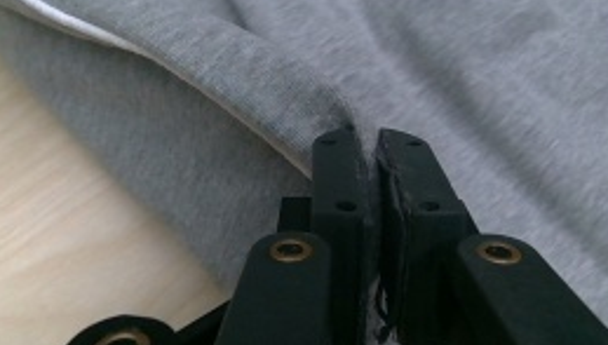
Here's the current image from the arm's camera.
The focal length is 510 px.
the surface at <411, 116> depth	7 in.
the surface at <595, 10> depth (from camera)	8 in.
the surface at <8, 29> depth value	7 in.
